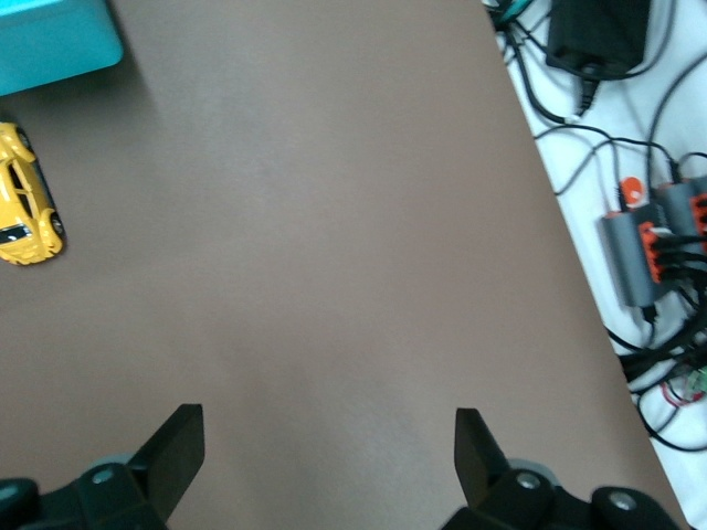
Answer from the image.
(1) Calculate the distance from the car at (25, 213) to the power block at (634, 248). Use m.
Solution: ~0.516m
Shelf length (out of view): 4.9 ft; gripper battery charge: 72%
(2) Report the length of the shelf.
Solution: 4.9 ft
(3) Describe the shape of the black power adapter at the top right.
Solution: Rectangular, box-like
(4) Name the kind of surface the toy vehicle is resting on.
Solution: A plain, smooth brownish-grey surface
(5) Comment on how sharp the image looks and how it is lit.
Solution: The image is slightly soft, with fairly even, diffuse lighting and soft shadows.
